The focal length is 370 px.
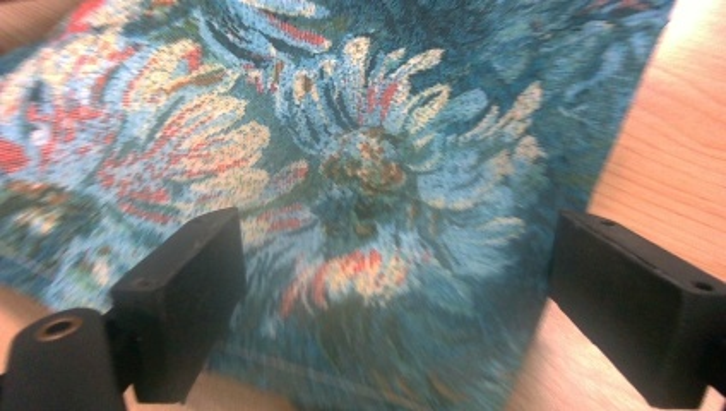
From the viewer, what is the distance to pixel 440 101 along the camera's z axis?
134mm

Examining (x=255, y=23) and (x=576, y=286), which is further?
(x=255, y=23)

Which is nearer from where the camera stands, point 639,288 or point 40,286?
point 639,288

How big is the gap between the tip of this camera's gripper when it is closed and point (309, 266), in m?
0.032

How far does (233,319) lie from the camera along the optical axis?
0.327ft

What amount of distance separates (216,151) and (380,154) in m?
0.065

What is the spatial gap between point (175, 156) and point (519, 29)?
141 millimetres

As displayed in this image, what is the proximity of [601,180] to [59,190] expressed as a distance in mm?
193

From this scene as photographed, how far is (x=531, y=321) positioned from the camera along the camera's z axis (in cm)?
11.2

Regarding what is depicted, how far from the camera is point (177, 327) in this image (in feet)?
0.218

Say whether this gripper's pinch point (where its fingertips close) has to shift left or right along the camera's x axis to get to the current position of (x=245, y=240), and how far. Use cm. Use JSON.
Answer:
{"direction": "left", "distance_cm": 4.5}

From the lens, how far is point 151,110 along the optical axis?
153mm

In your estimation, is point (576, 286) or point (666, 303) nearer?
point (666, 303)

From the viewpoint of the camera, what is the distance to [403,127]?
13.1 cm

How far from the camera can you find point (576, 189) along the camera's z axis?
0.119 m

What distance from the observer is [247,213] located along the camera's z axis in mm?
122

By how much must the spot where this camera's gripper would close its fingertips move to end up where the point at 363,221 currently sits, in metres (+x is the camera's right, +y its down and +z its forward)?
(-0.008, -0.001, 0.016)

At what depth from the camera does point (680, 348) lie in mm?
62

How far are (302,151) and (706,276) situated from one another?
11.8cm

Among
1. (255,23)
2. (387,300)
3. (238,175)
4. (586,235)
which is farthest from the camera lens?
(255,23)

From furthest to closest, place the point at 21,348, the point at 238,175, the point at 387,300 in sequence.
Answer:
the point at 238,175
the point at 387,300
the point at 21,348

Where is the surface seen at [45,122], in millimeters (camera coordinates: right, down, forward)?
(-131, -34, 153)

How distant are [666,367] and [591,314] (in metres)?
0.018

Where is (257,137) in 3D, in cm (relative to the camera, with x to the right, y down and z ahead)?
(-4.1, -2.6, 14.6)

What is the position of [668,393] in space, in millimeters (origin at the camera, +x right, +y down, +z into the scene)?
(53, 33, 64)

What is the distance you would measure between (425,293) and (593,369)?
0.191 ft

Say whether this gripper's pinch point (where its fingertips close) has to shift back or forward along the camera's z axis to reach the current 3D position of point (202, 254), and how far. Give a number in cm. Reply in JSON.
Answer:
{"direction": "back", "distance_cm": 3.7}
